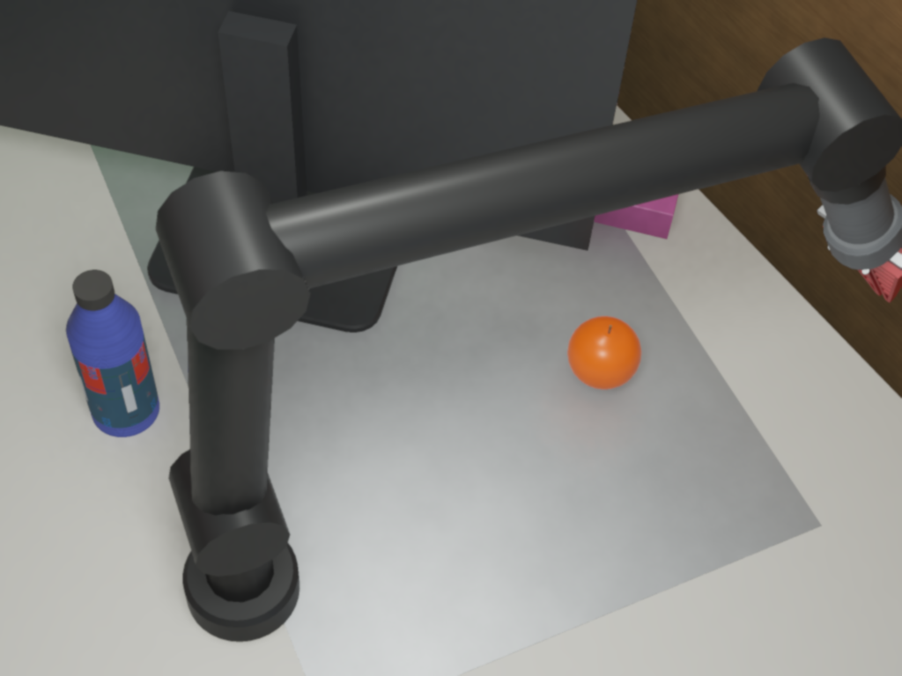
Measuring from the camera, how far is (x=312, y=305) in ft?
4.131

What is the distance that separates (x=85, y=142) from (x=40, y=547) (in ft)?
1.211

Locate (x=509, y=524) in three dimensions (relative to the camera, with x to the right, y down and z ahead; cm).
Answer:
(4.8, 15.3, 115.1)

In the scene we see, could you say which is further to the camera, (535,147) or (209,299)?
(535,147)

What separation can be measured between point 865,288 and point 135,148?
82.9 cm

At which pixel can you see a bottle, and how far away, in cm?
(111, 357), 109.0 cm

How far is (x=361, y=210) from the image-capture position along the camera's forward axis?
0.782 m

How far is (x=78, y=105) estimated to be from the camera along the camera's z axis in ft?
3.999

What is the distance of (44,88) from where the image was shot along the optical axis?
1.212m

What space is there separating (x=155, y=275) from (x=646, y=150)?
1.905ft

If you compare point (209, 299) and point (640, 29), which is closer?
point (209, 299)

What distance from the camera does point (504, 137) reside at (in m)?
1.126

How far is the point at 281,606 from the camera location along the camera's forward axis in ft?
3.493

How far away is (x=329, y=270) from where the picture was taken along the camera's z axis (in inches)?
30.79

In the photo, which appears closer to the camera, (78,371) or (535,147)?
(535,147)

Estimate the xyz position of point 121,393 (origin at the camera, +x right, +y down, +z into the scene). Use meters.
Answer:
(-0.266, 0.045, 1.132)

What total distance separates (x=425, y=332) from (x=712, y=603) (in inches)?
13.69

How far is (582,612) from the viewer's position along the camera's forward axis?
1.108 meters
